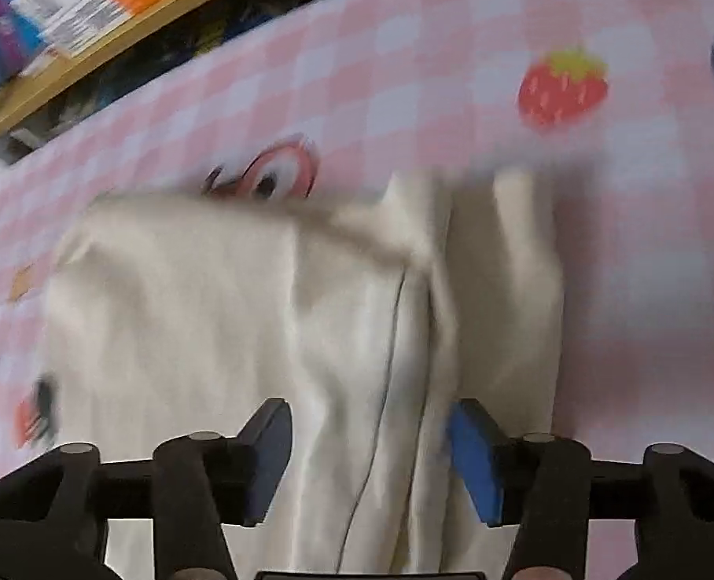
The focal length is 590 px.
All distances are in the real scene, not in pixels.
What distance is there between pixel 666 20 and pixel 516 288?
0.13m

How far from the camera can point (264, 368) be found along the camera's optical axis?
8.46 inches

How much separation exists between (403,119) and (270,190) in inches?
2.87

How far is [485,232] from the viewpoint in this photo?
19.0cm

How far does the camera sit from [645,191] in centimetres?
17.8

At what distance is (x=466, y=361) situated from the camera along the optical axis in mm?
176

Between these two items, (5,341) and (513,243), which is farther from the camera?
(5,341)

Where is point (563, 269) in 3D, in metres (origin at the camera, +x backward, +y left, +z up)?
(-0.185, -0.068, 0.007)

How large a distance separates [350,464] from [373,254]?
6.8 cm

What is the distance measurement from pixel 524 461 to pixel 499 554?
0.08 metres

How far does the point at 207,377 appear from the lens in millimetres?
227

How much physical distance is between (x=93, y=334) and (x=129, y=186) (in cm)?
12.9

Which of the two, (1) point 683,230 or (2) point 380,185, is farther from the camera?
(2) point 380,185

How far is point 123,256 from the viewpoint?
27.2 centimetres

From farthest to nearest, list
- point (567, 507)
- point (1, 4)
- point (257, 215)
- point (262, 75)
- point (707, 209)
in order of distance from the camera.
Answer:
point (1, 4), point (262, 75), point (257, 215), point (707, 209), point (567, 507)

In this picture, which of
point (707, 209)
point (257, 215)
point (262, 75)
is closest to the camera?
point (707, 209)

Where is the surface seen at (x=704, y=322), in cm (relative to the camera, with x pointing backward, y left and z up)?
(-15.4, -10.4, -1.0)

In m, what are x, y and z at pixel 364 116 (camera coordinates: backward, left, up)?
(-0.264, -0.003, 0.080)

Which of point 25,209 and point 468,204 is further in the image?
point 25,209

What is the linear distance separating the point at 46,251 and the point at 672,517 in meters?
0.43

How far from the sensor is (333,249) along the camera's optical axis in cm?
20.5

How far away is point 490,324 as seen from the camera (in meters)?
0.18

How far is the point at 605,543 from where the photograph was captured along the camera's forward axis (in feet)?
0.48
